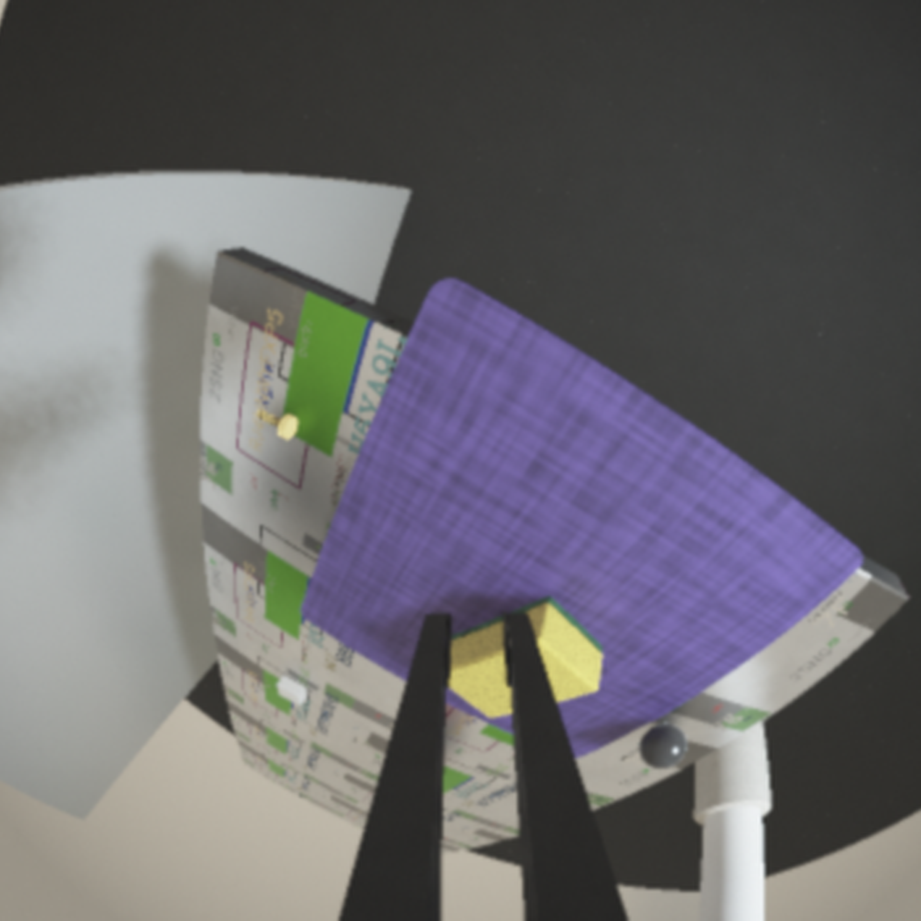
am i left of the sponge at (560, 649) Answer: yep
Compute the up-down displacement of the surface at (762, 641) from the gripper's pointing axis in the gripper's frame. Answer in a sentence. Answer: In the wrist camera image, the vertical offset of the surface at (762, 641) from the gripper's pointing line is 13.4 cm down.
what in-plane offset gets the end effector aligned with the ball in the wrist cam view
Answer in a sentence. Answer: Centering the claw on the ball means moving it 13.8 cm to the right and 23.8 cm down.
